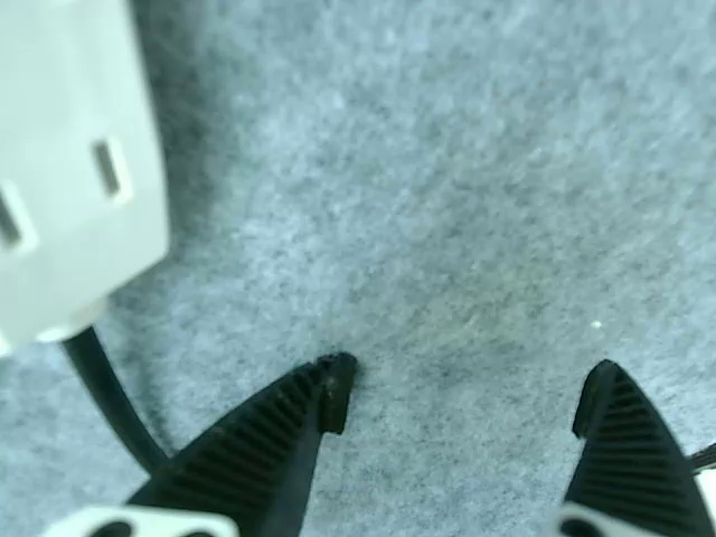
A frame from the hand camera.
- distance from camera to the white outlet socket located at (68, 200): 5 centimeters
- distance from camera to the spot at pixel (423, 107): 8 centimeters
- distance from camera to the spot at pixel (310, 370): 10 centimeters
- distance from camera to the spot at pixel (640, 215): 10 centimeters
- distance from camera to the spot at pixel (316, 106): 7 centimeters
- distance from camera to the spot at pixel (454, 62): 7 centimeters
